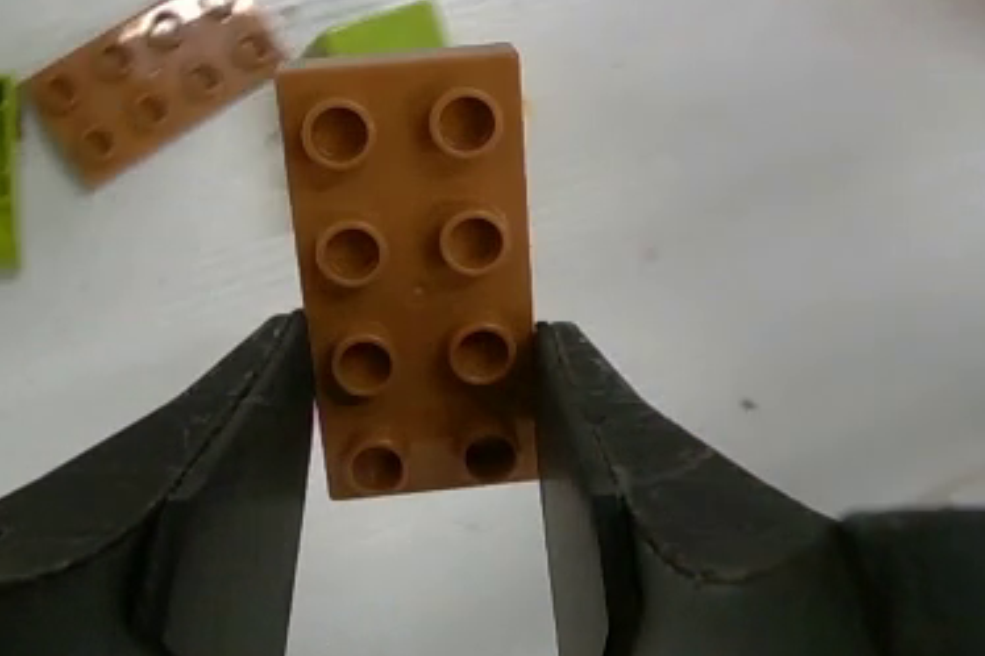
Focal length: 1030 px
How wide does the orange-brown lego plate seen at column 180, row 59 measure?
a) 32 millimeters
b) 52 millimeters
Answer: a
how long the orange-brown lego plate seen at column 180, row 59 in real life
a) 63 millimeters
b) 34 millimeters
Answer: a
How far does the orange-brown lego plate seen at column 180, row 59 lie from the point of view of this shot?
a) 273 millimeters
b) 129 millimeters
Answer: a
